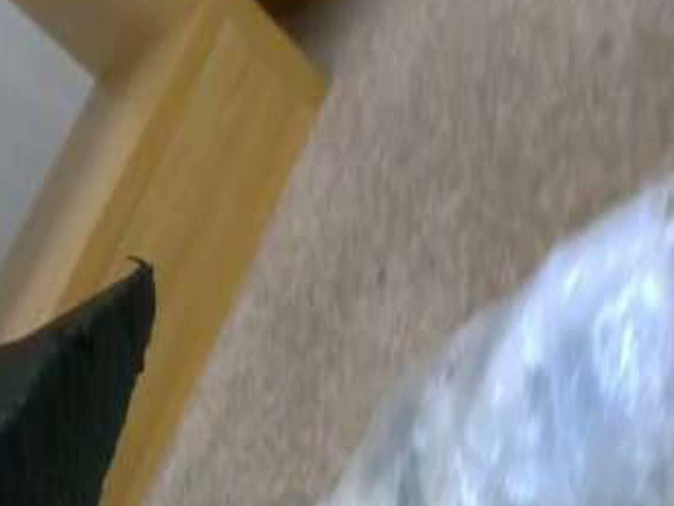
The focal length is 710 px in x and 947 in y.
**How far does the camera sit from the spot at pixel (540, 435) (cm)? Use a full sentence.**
The spot at pixel (540, 435) appears at a camera distance of 12.5 cm.

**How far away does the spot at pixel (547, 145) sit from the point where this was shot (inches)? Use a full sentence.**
The spot at pixel (547, 145) is at a depth of 10.0 in.

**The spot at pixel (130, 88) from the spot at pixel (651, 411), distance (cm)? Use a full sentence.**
In the real scene, the spot at pixel (130, 88) and the spot at pixel (651, 411) are separated by 44.6 cm, point to point.

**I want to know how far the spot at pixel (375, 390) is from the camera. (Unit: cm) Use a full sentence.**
Relative to the camera, the spot at pixel (375, 390) sits at a depth of 27.9 cm.

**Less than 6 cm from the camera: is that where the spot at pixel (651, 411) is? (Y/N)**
N.

